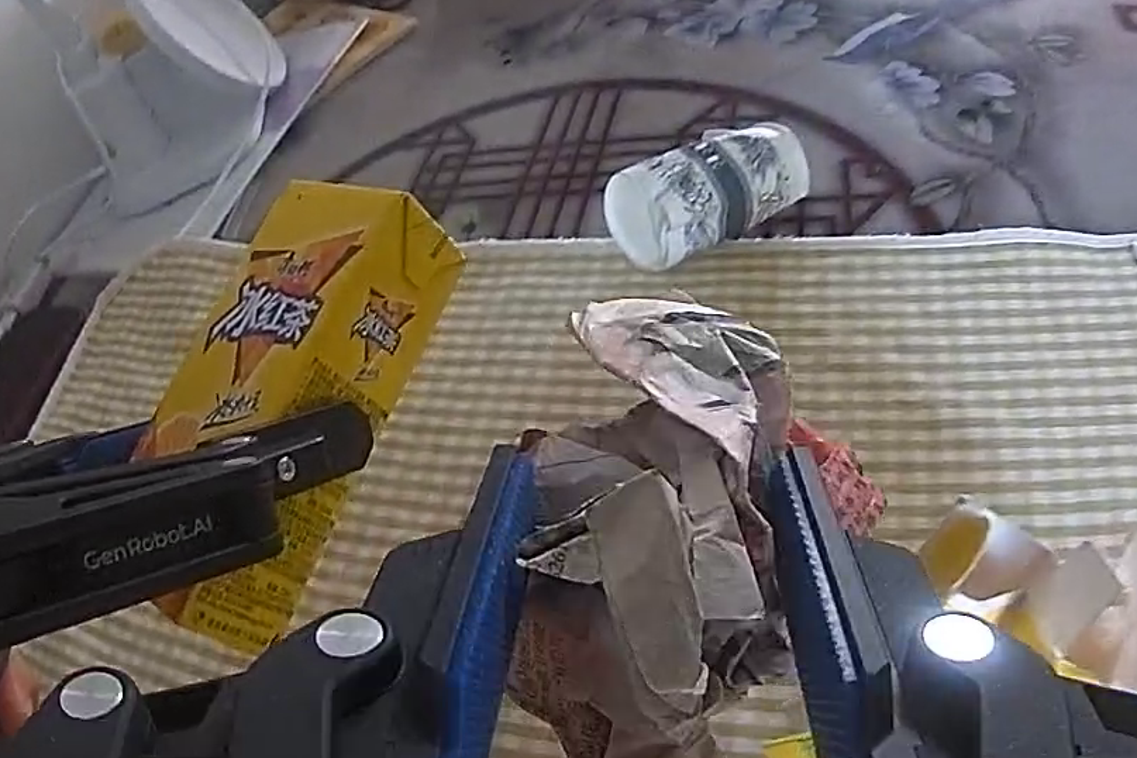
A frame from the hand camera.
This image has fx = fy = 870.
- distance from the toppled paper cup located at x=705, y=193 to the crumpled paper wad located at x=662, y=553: 0.305 m
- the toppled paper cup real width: 0.051 m
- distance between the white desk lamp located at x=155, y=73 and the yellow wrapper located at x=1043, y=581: 0.646 m
